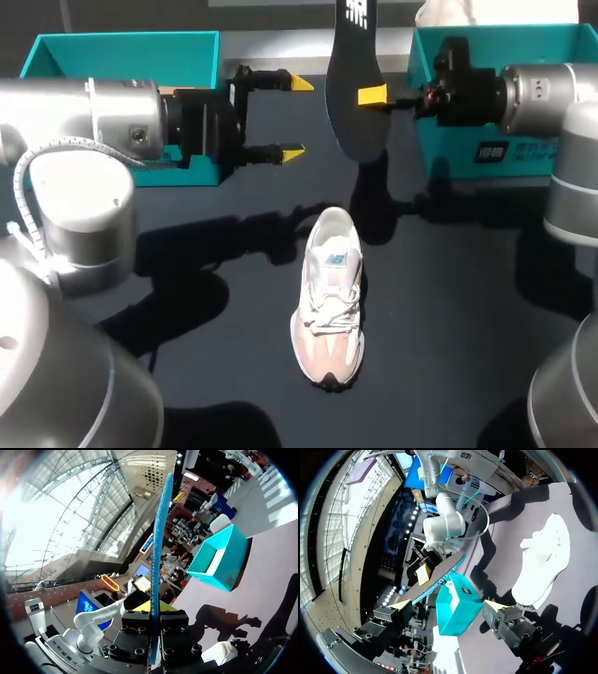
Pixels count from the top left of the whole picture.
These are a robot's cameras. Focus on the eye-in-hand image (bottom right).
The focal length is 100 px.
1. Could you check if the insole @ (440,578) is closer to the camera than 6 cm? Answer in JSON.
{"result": false}
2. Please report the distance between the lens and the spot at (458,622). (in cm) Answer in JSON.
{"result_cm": 45.4}
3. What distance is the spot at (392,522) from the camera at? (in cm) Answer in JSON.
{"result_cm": 510.2}
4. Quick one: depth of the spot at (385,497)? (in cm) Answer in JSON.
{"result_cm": 371.7}
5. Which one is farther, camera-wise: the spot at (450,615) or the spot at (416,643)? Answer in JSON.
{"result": "spot at (416,643)"}
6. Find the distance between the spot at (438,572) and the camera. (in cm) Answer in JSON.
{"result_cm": 16.6}
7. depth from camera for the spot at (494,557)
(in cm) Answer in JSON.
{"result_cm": 47.4}
